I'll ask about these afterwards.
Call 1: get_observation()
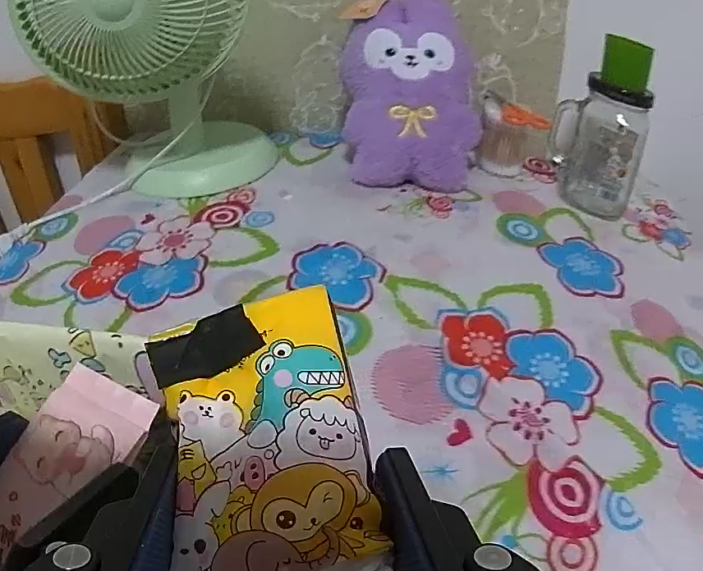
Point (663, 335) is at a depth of 35cm.
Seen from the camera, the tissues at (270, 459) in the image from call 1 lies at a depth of 10cm.
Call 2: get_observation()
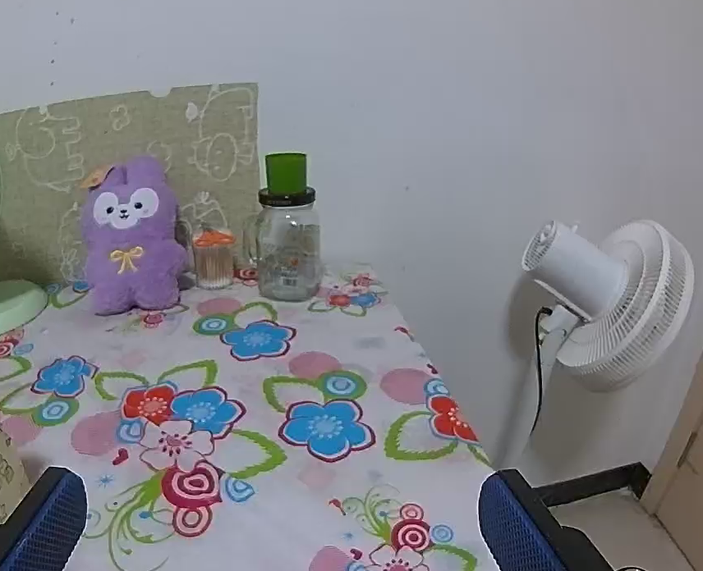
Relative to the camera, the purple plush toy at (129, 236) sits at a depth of 61cm.
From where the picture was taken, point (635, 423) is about 115cm away.
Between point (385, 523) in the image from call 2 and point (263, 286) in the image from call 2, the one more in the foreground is point (385, 523) in the image from call 2.
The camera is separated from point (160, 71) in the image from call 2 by 65cm.
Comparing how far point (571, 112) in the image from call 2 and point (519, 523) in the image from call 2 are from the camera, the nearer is point (519, 523) in the image from call 2.
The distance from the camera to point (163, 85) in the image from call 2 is 66cm.
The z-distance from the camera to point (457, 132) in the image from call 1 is 48cm.
